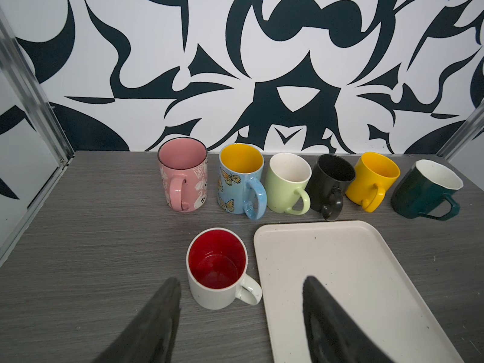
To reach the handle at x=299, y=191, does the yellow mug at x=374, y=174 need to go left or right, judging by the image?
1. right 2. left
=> 2
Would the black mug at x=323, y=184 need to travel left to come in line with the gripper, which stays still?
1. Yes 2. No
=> 1
